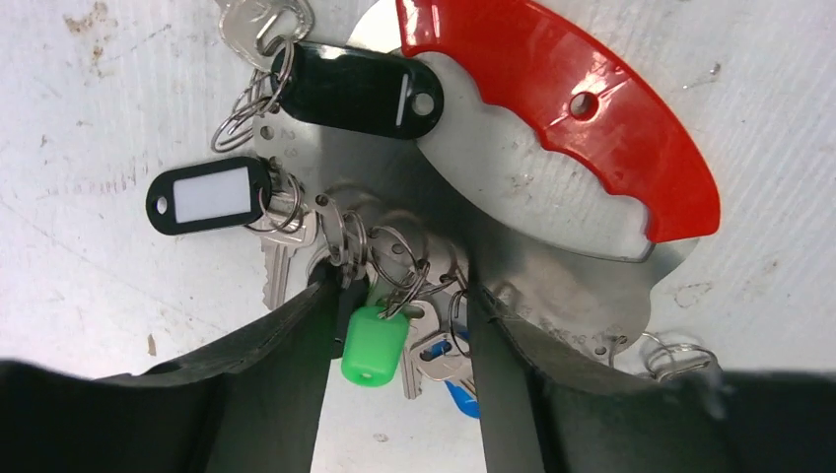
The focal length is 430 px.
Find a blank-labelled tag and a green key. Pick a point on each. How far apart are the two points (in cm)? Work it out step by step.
Blank-labelled tag: at (201, 197), depth ≈ 14.3 cm
Green key: at (376, 337), depth ≈ 14.4 cm
Gap across the image ≈ 7.5 cm
Depth gap = 14.4 - 14.3 = 0.1 cm
Straight-line distance = sqrt(gap across the image^2 + depth gap^2) = sqrt(7.5^2 + 0.1^2) = 7.5 cm
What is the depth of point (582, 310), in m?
0.153
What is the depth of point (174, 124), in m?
0.136
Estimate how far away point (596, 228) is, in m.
0.137
